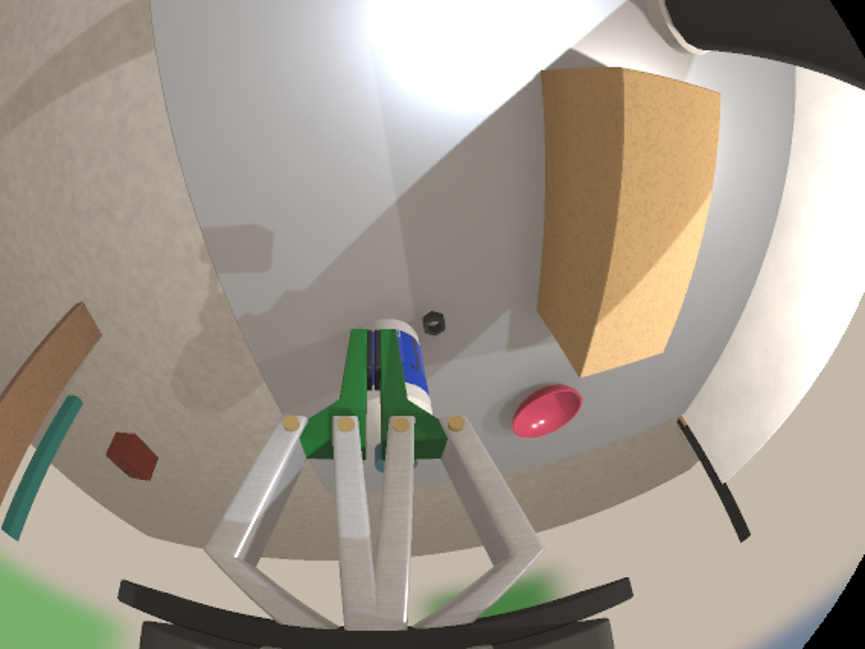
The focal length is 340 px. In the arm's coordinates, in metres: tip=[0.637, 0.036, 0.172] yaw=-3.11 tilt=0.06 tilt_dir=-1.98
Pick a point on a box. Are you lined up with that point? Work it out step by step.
Box: at (622, 209)
Going straight down, the gripper lands at: (369, 211)
Offset right in the picture ≈ 0.141 m
Offset up in the picture ≈ 0.043 m
Picture right, in the arm's axes = (cos(yaw), sin(yaw)) = (cos(-3.11), sin(-3.11)) = (-1.000, -0.032)
Picture up, in the arm's axes = (-sin(yaw), cos(yaw)) = (0.032, -1.000)
Move = offset right * picture right + offset up * picture up = 0.141 * (-1.000, -0.032) + 0.043 * (0.032, -1.000) = (-0.140, -0.048) m
New position = tip + move = (0.637, 0.036) + (-0.140, -0.048) = (0.497, -0.012) m
Length of the move = sqrt((-0.140)^2 + (-0.048)^2) = 0.148 m
Lined up (within 0.02 m)? 0.148 >= 0.02, so no
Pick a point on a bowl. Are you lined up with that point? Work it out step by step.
Bowl: at (545, 410)
Going straight down, the gripper lands at: (369, 211)
Offset right in the picture ≈ 0.234 m
Offset up in the picture ≈ -0.258 m
Picture right, in the arm's axes = (cos(yaw), sin(yaw)) = (cos(-3.11), sin(-3.11)) = (-1.000, -0.032)
Picture up, in the arm's axes = (-sin(yaw), cos(yaw)) = (0.032, -1.000)
Move = offset right * picture right + offset up * picture up = 0.234 * (-1.000, -0.032) + (-0.258) * (0.032, -1.000) = (-0.242, 0.251) m
New position = tip + move = (0.637, 0.036) + (-0.242, 0.251) = (0.395, 0.287) m
Length of the move = sqrt((-0.242)^2 + 0.251^2) = 0.349 m
Lined up (within 0.02 m)? 0.349 >= 0.02, so no
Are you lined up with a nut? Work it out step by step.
Nut: at (436, 326)
Going straight down, the gripper lands at: (369, 211)
Offset right in the picture ≈ 0.062 m
Offset up in the picture ≈ -0.109 m
Picture right, in the arm's axes = (cos(yaw), sin(yaw)) = (cos(-3.11), sin(-3.11)) = (-1.000, -0.032)
Picture up, in the arm's axes = (-sin(yaw), cos(yaw)) = (0.032, -1.000)
Move = offset right * picture right + offset up * picture up = 0.062 * (-1.000, -0.032) + (-0.109) * (0.032, -1.000) = (-0.065, 0.107) m
New position = tip + move = (0.637, 0.036) + (-0.065, 0.107) = (0.572, 0.143) m
Length of the move = sqrt((-0.065)^2 + 0.107^2) = 0.125 m
Lined up (within 0.02 m)? 0.125 >= 0.02, so no
